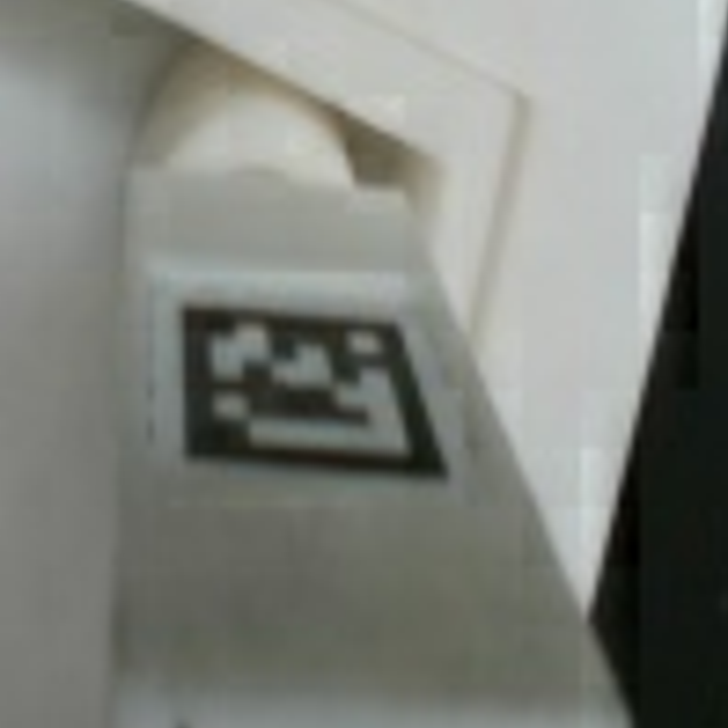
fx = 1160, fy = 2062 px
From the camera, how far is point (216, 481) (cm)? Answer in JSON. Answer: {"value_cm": 8}
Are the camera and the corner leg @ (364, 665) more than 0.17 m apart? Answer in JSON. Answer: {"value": false}
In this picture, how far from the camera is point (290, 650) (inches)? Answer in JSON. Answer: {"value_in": 3}
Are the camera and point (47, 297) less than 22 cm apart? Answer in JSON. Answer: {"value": true}
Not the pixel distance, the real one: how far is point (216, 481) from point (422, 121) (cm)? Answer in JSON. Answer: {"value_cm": 6}
